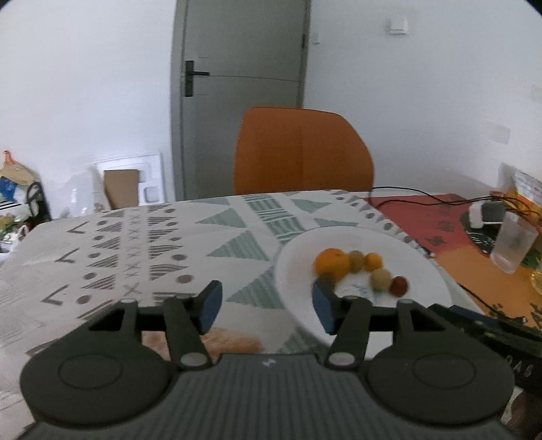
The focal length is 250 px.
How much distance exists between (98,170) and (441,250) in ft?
5.86

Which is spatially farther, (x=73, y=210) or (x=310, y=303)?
(x=73, y=210)

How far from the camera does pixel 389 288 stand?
0.28 m

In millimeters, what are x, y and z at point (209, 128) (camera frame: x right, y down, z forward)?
(-387, -638, 1517)

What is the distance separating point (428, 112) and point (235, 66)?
1.18m

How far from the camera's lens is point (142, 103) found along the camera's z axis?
1.28 m

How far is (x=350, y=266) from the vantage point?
0.29m

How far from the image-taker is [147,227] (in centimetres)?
37.5

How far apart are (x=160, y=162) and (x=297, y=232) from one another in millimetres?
1398

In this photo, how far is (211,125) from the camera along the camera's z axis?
1.51 meters

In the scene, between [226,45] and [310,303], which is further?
[226,45]

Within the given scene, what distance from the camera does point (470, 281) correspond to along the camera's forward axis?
1.013 ft

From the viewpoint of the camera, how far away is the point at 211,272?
29.5cm

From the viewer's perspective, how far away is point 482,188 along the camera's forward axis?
1.994 feet

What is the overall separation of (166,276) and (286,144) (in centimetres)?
58.9

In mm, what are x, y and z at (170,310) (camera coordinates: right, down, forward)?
(-37, 32, 86)

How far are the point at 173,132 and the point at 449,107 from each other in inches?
58.69

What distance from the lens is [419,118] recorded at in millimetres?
810

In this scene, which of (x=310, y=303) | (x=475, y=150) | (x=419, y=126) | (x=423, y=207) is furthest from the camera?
(x=419, y=126)

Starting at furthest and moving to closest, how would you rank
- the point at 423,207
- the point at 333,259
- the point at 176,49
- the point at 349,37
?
the point at 176,49
the point at 349,37
the point at 423,207
the point at 333,259

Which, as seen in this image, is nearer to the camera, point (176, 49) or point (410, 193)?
point (410, 193)

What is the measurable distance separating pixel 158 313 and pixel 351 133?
33.39 inches

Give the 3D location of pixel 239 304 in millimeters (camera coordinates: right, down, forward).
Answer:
(-31, 83, 258)
